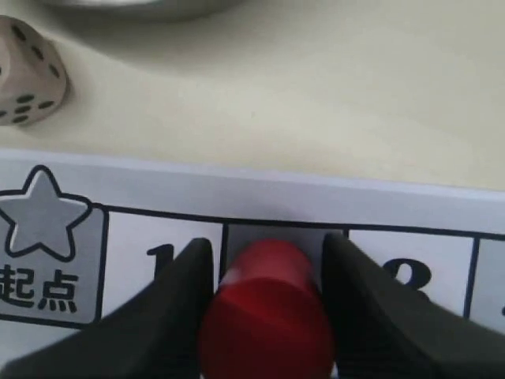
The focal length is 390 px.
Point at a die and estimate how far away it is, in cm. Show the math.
Location: (34, 80)
Edge pixels: (33, 28), (33, 121)
Size in pixels = 121 − 28 = 93 px
Real size ≈ 3.4 cm
Depth = focal length × real size ÷ size in pixels = 390 × 3.4 ÷ 93 = 14.3 cm
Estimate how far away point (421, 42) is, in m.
0.144
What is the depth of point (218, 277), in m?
0.150
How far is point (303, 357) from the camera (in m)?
0.090
